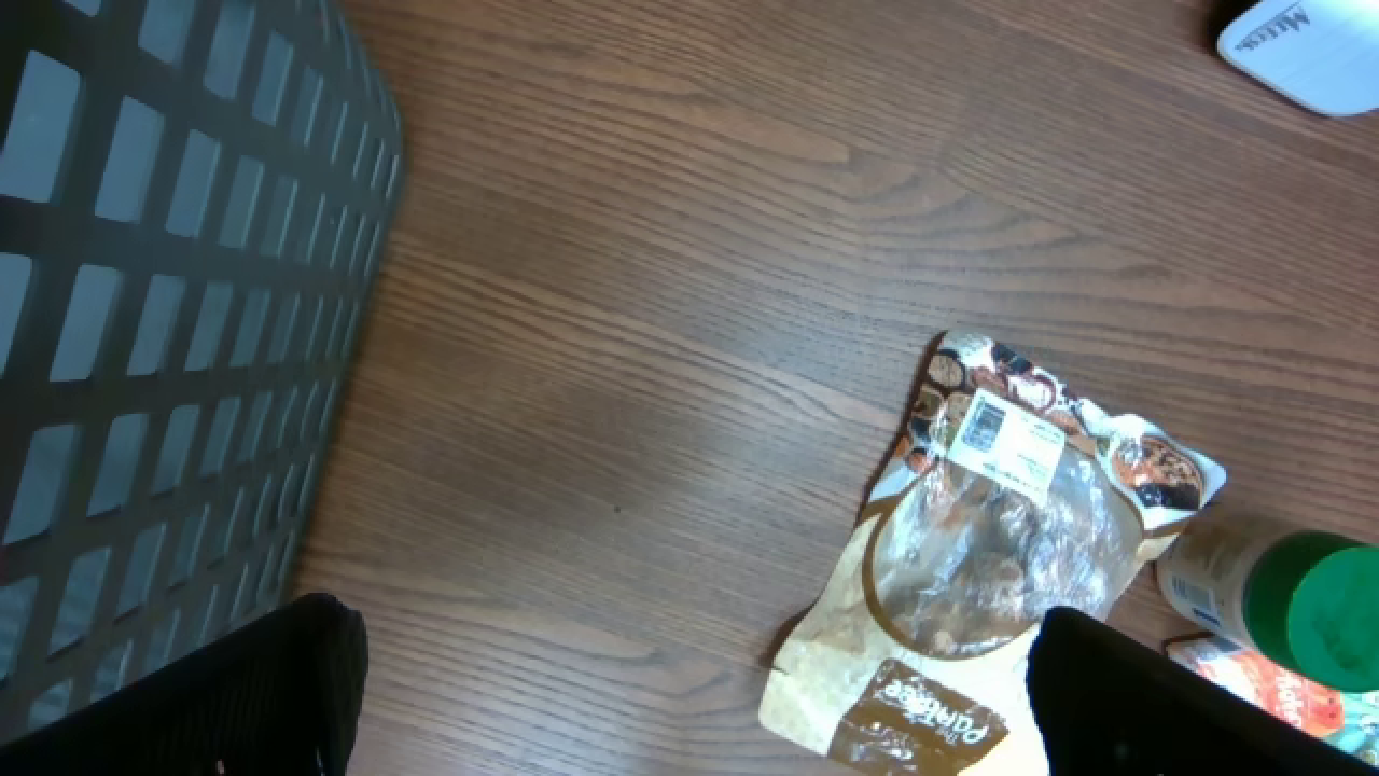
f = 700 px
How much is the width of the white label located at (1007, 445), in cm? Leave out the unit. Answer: 4.8
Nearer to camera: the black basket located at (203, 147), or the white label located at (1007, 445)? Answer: black basket
